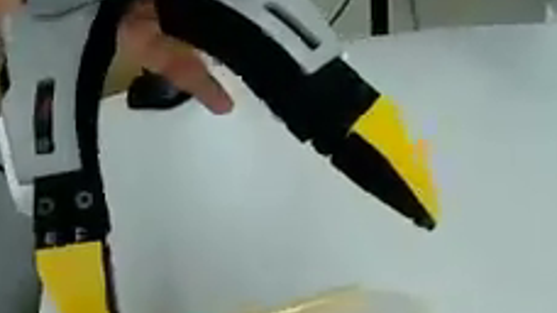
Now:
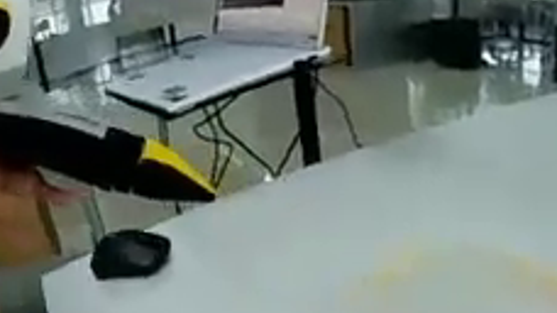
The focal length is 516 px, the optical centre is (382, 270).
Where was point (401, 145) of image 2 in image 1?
[452, 35]
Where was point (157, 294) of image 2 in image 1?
[169, 120]
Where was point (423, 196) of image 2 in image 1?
[434, 77]
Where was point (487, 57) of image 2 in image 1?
out of view
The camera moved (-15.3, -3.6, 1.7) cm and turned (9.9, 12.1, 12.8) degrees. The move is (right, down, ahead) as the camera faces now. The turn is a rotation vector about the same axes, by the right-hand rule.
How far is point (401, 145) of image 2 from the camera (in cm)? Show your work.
Match in image 1: (452, 35)
Lens distortion: too large to triangulate
Depth by eye: about 75.4 cm
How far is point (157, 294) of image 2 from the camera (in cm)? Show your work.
Match in image 1: (169, 120)
Lens distortion: too large to triangulate
Depth by eye: about 46.6 cm
